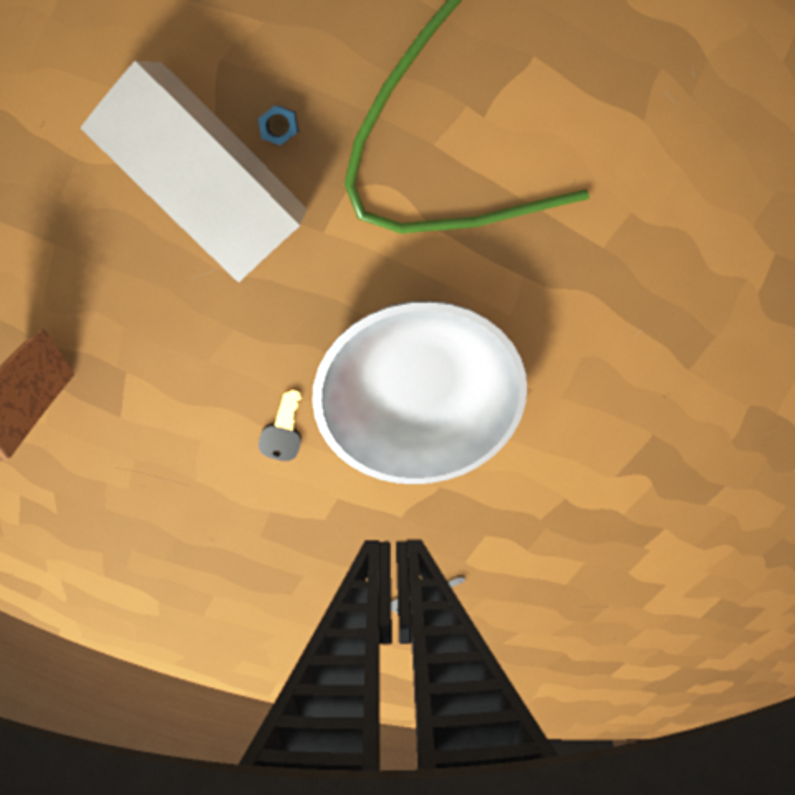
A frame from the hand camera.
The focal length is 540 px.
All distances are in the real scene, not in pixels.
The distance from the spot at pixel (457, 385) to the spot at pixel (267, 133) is 0.131 metres.
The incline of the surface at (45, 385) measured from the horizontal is 90°.
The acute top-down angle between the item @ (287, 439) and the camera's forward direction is 25°.
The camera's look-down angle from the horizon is 57°.
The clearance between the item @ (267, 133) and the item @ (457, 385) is 0.070 metres.
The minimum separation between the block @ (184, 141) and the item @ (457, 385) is 0.041 metres.
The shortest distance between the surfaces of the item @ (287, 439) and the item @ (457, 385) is 0.017 metres.
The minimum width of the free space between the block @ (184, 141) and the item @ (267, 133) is 0.008 metres.
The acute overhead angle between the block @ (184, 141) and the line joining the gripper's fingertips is 51°.
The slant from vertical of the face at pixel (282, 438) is 89°.
